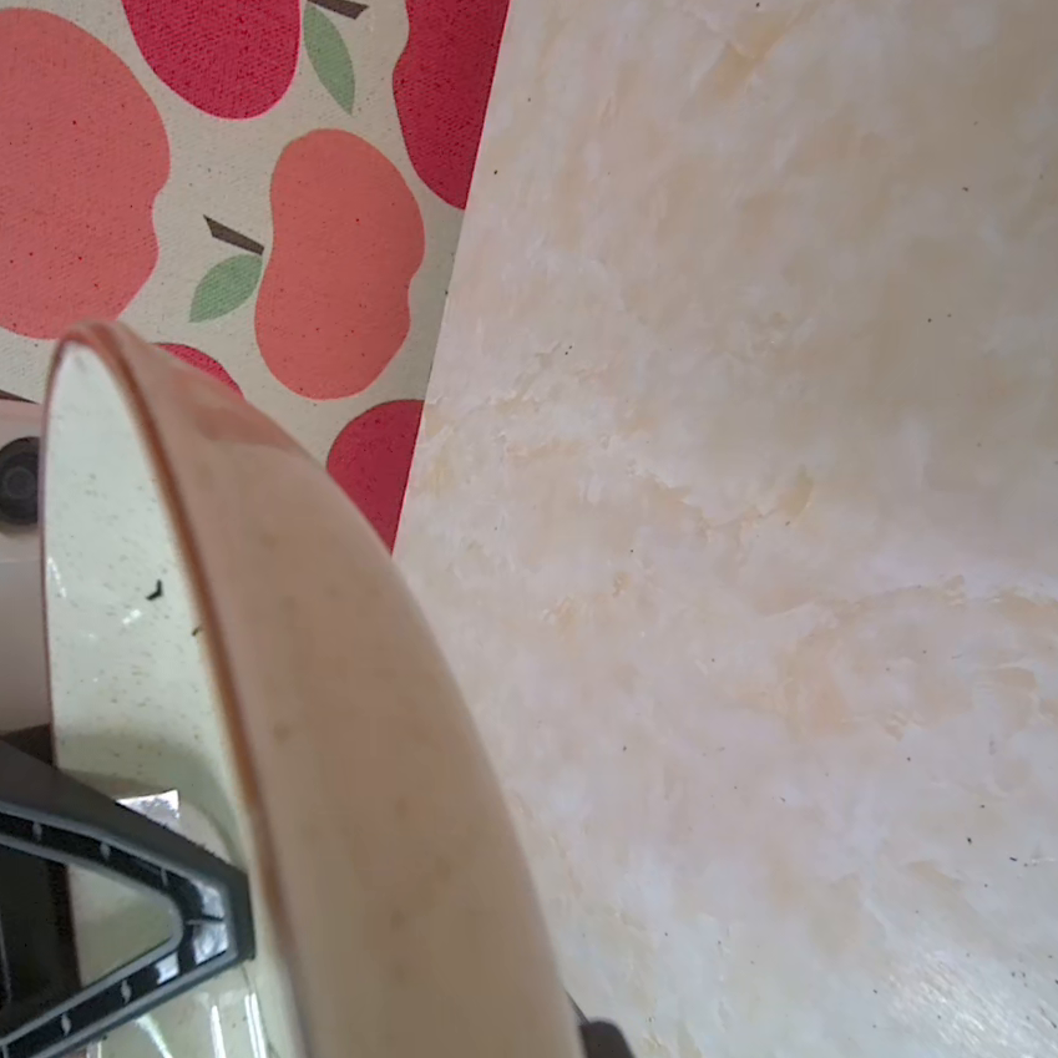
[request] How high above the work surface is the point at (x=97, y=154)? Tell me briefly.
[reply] Its height is 0.243 m.
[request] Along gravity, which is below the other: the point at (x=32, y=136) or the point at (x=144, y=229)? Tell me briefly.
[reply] It's the point at (x=144, y=229).
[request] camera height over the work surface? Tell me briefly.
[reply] The camera is at 0.289 m.
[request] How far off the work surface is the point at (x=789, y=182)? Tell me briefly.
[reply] Its height is 0.000 m.
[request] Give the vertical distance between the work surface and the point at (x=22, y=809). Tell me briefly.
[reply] Its height is 0.278 m.
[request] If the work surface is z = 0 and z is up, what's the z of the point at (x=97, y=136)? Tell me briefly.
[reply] It's 0.244 m up.
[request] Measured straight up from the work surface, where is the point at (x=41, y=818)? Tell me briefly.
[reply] Its height is 0.275 m.
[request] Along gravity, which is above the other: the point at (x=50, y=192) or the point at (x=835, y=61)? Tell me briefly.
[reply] It's the point at (x=50, y=192).
